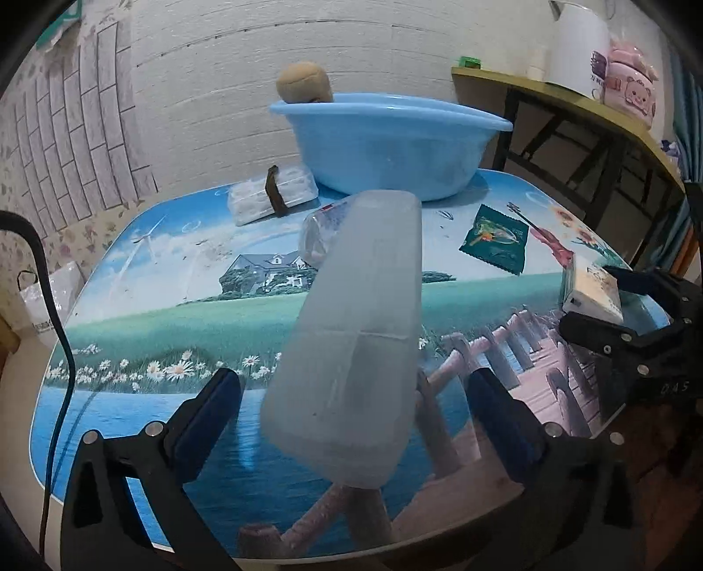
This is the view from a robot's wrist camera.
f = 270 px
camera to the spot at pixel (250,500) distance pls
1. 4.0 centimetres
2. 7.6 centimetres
2. 7.6 centimetres
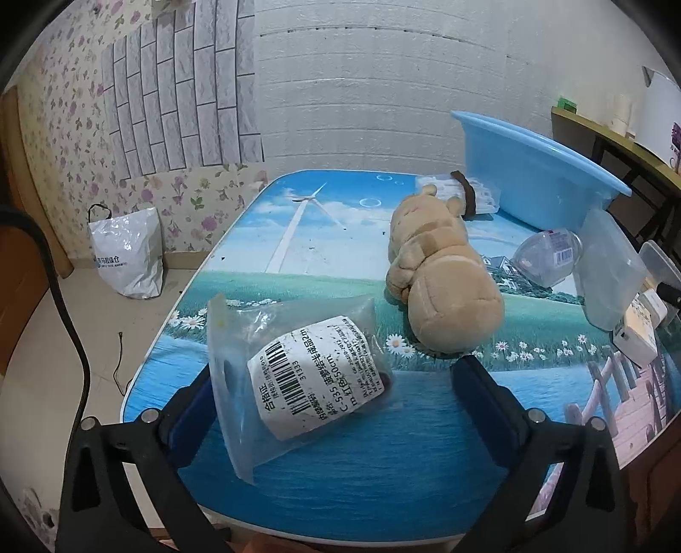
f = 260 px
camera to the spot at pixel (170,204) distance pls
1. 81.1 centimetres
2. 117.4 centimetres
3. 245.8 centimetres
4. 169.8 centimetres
1. 81.1 centimetres
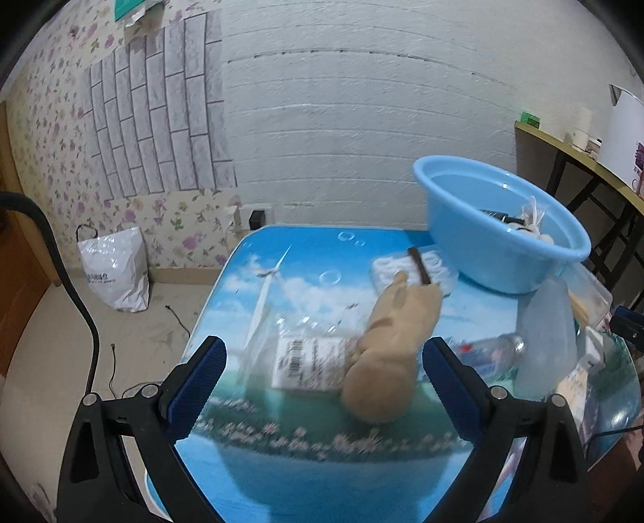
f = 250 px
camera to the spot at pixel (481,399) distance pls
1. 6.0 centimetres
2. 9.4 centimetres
1. 6.0 centimetres
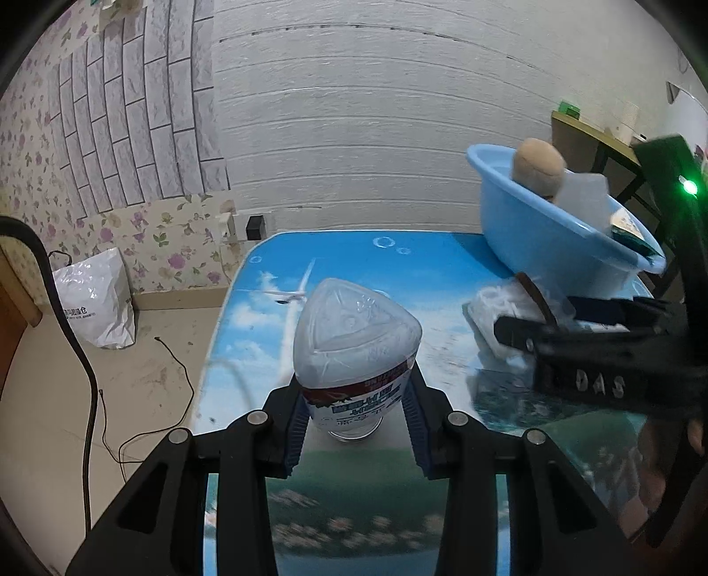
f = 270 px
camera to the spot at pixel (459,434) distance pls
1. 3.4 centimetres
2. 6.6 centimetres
2. 6.6 centimetres
